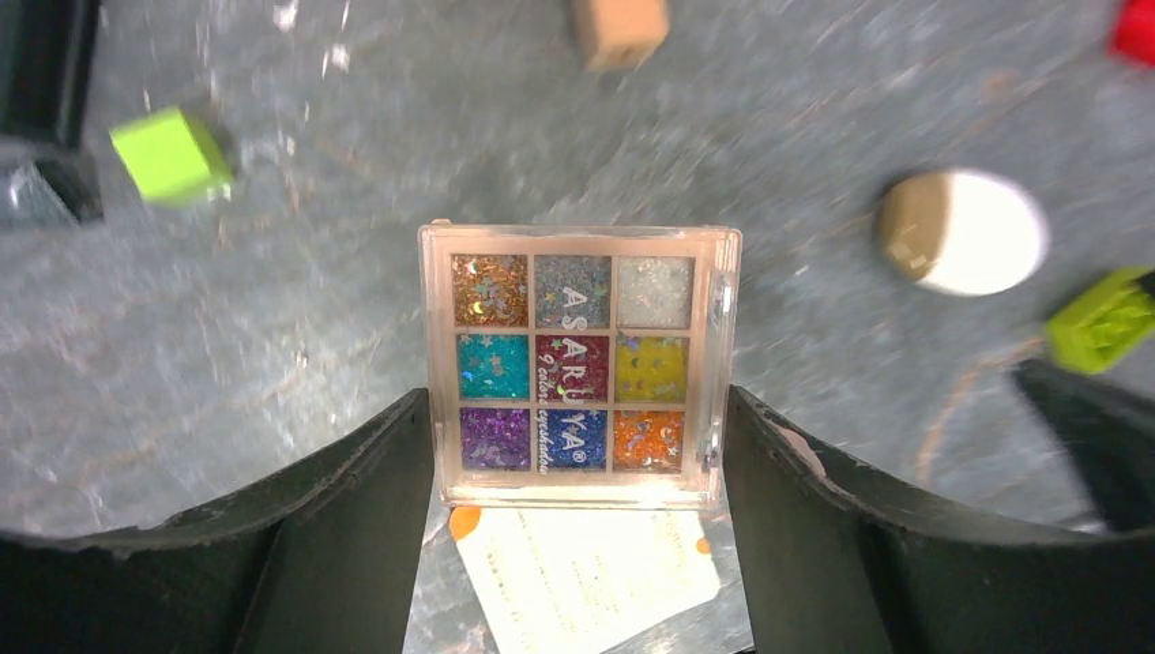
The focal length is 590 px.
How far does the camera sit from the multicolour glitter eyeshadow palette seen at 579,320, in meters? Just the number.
0.13
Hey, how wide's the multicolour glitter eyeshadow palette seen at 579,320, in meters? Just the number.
0.07
